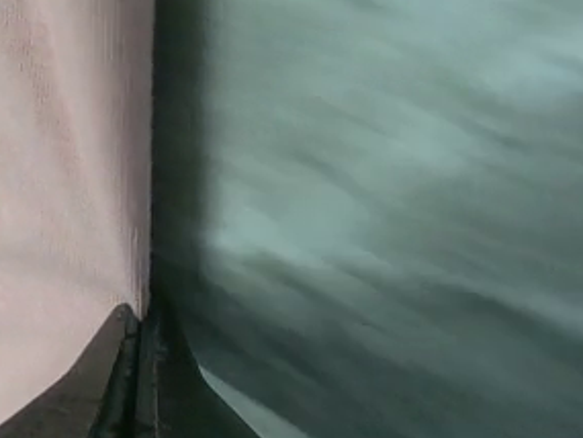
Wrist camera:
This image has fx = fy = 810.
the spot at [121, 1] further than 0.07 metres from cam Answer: yes
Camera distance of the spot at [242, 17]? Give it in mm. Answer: 103 millimetres
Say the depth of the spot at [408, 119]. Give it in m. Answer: 0.098 metres
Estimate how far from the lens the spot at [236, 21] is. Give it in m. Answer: 0.104 metres
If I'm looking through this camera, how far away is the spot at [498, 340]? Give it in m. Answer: 0.107 metres
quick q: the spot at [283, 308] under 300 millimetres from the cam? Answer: yes
